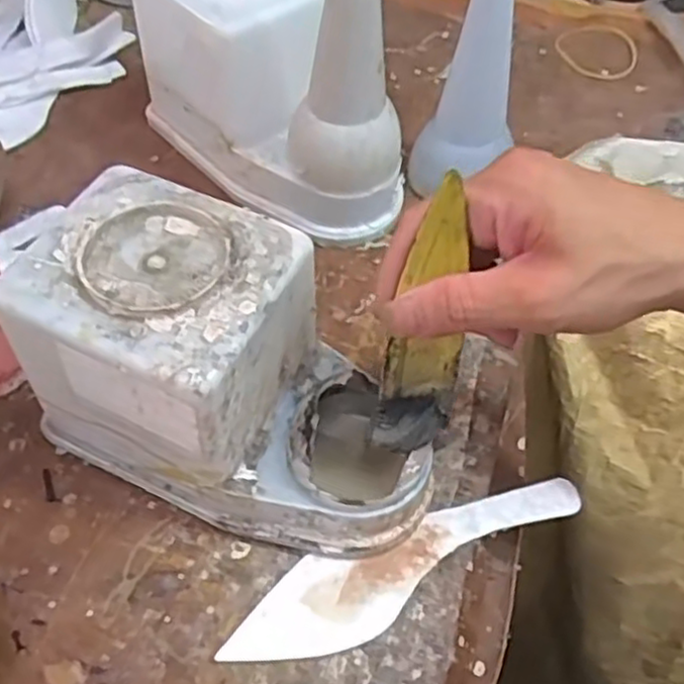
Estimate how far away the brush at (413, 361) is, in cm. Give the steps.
Edges: (457, 171), (404, 453)
Actual size across the line of sight ≈ 11.8 cm
Size in pixels = √((457 - 404)² + (453 - 171)²) = 287 px
Focal length ≈ 730 px
Depth = focal length · actual size / size in pixels = 730 · 11.8 / 287 = 30.0 cm
